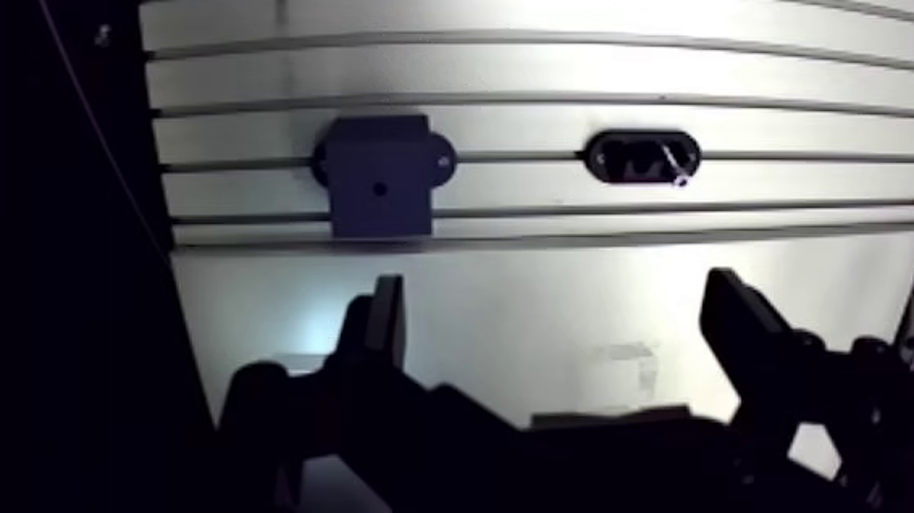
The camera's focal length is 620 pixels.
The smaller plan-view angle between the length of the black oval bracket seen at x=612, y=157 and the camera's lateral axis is 2°.
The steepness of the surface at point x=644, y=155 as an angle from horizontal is 40°.
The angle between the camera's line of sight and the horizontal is 65°.
